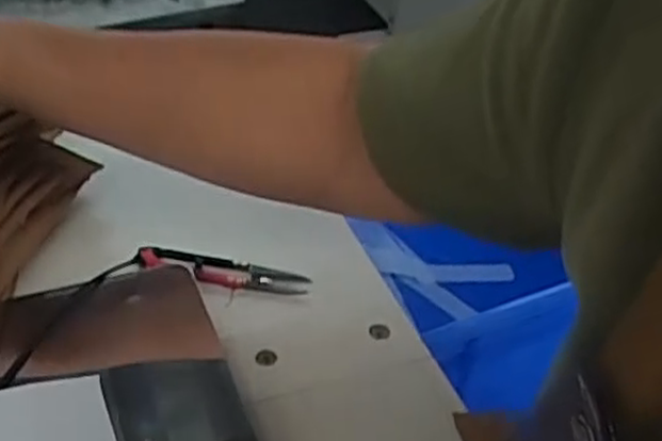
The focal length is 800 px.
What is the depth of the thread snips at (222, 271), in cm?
49.3
